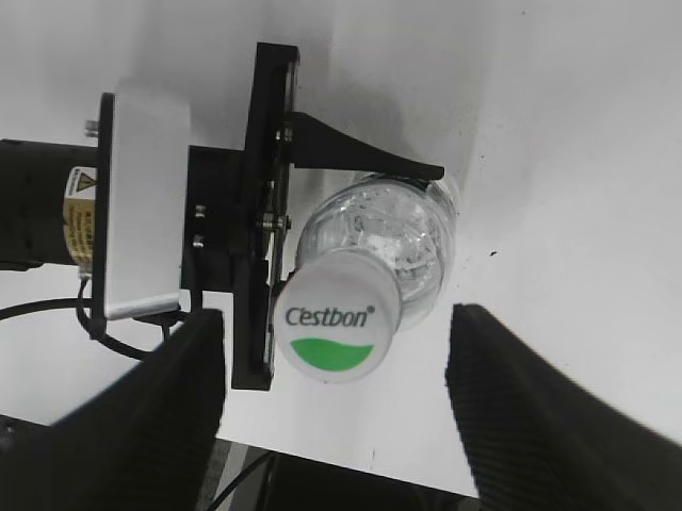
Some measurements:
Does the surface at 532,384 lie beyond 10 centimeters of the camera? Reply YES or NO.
NO
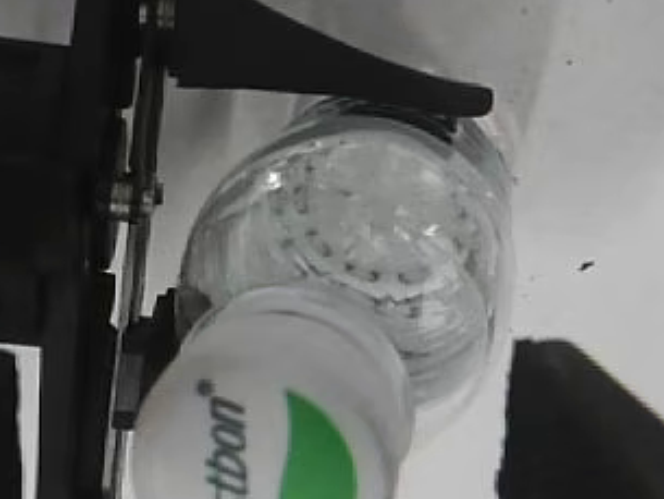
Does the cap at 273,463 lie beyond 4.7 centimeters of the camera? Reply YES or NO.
YES
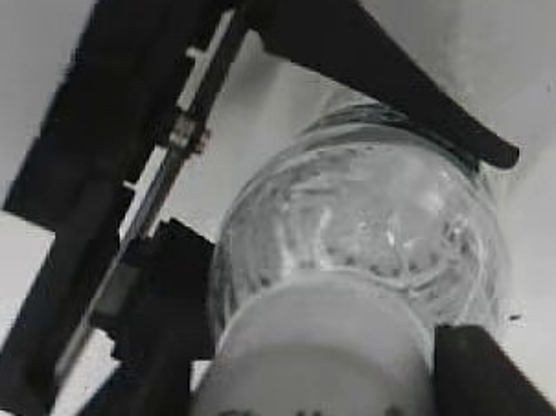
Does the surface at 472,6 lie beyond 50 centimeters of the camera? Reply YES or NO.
NO
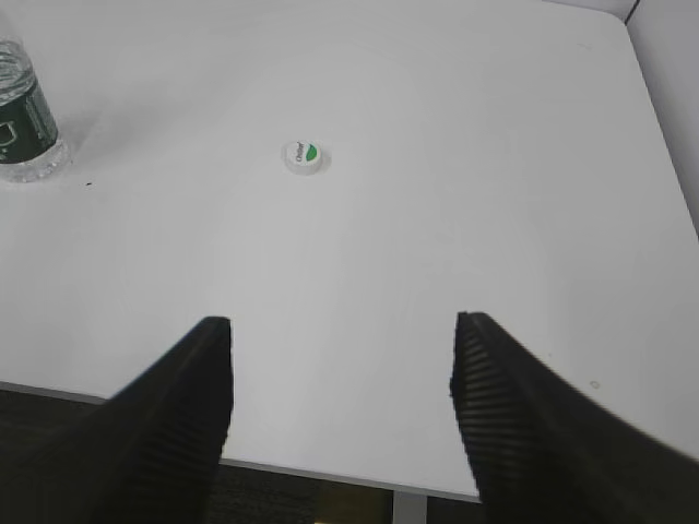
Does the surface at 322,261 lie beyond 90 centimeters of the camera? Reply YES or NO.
NO
